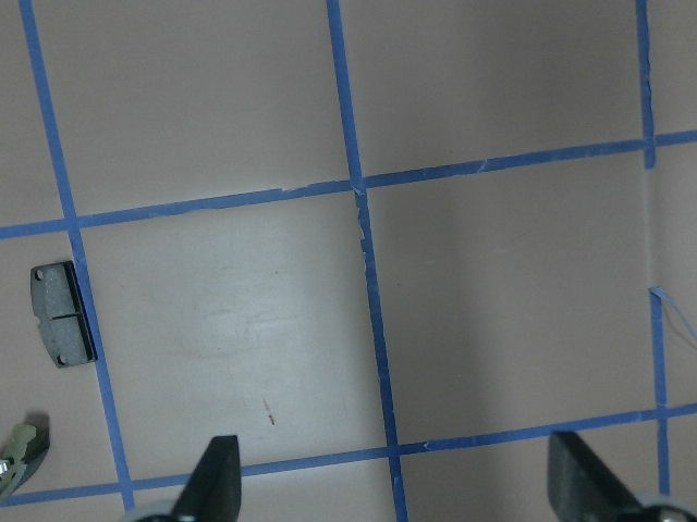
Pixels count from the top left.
To aim directly at the brake shoe at (23, 446), the end effector must shift, in its own camera frame, down.
The remaining forward travel before the fingers are even with the brake shoe at (23, 446) is 25 cm.
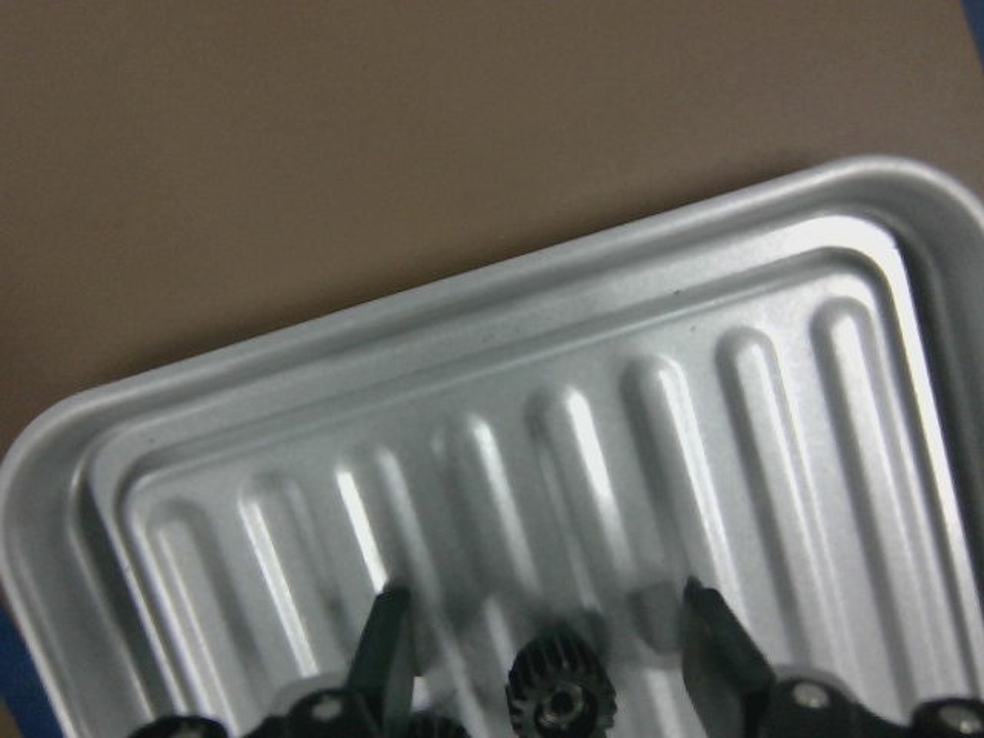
To aim directly at the silvery tray at (463, 340), the end effector must shift, in its own camera frame, up.
